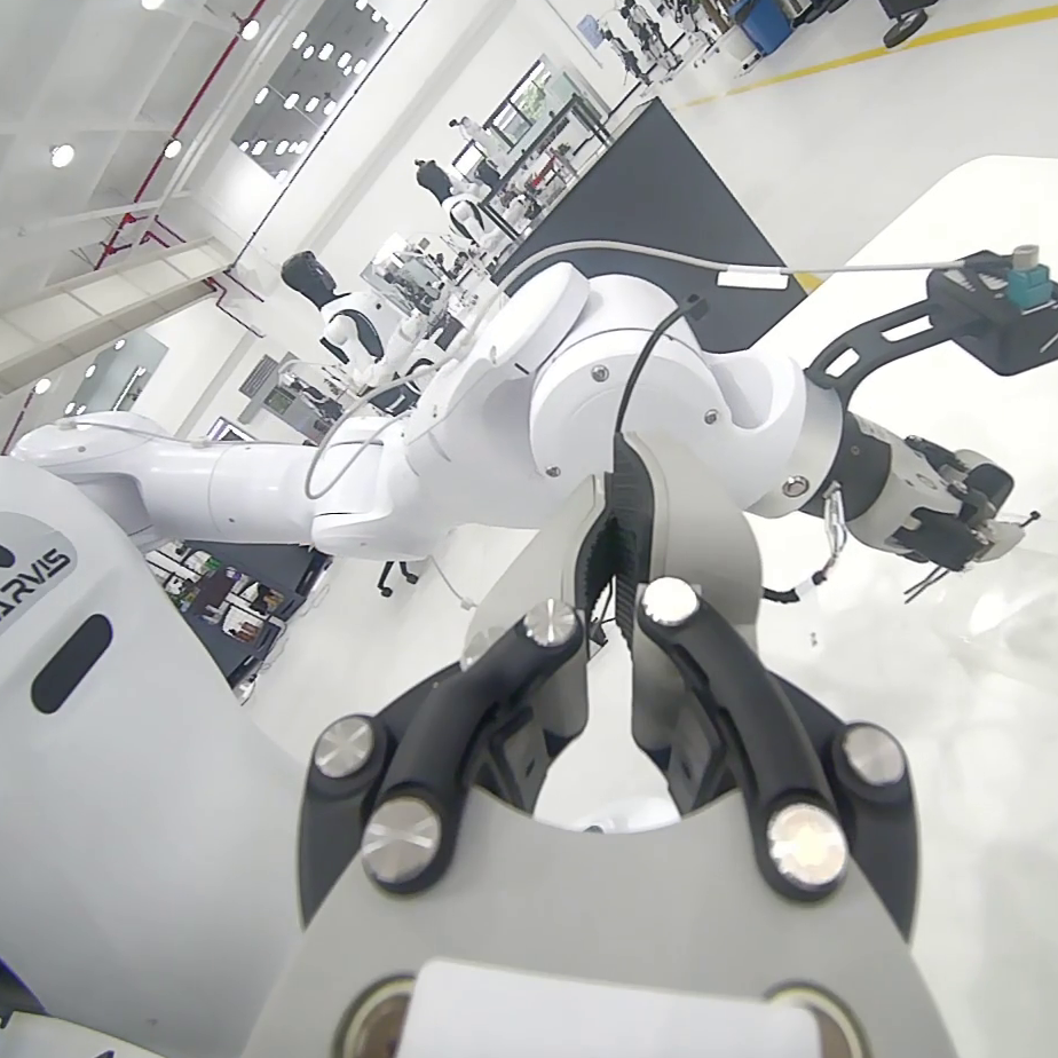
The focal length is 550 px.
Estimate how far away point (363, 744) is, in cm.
7.0
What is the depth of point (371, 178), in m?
5.65
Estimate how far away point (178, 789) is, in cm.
32.6
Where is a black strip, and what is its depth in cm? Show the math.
Position in the image: (89, 640)
Opposite edges: (35, 708), (106, 618)
Size in pixels = √((106 − 35)² + (708 − 618)²) = 115 px
Physical size ≈ 6.3 cm
Depth = focal length × physical size / size in pixels = 550 × 6.3 / 115 = 30.1 cm
